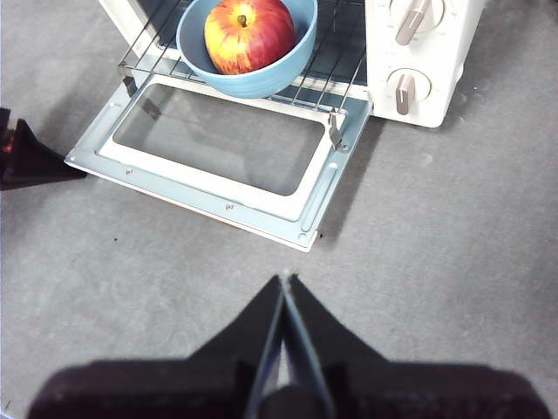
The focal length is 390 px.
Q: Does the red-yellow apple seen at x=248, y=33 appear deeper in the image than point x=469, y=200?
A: No
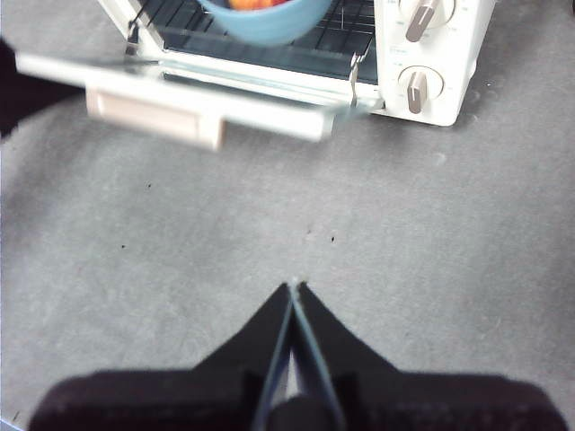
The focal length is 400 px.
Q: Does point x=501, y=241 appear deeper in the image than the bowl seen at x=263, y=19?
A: Yes
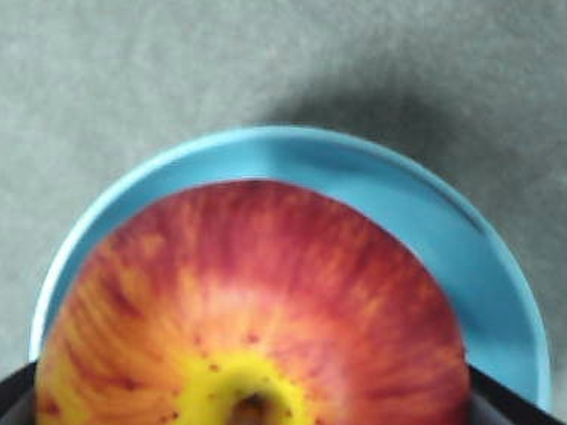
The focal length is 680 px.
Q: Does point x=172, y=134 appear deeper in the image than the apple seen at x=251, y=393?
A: Yes
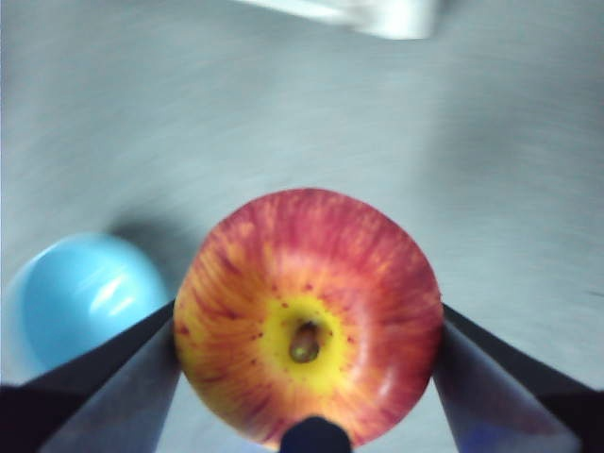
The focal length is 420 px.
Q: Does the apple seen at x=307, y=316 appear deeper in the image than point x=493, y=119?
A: No
